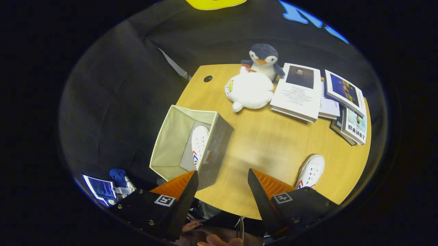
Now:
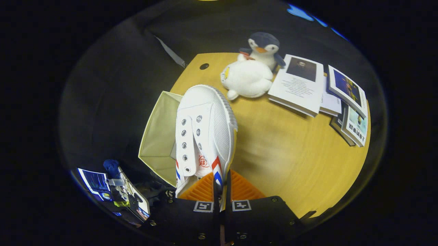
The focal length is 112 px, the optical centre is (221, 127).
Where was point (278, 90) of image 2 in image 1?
[279, 100]
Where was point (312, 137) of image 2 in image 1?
[314, 141]
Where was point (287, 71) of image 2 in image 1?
[287, 80]
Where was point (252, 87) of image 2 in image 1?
[255, 99]
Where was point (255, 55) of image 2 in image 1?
[256, 67]
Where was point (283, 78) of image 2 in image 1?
[283, 88]
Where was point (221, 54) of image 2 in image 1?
[223, 66]
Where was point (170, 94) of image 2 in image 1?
[178, 107]
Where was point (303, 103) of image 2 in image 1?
[302, 110]
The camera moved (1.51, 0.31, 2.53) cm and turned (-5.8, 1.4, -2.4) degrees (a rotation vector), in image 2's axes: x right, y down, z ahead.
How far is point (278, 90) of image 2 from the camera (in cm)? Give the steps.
Match in image 1: (279, 100)
Lens distortion: too large to triangulate
Depth ≈ 29.5 cm
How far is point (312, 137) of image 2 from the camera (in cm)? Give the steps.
Match in image 1: (314, 141)
Lens distortion: too large to triangulate
Depth ≈ 28.3 cm
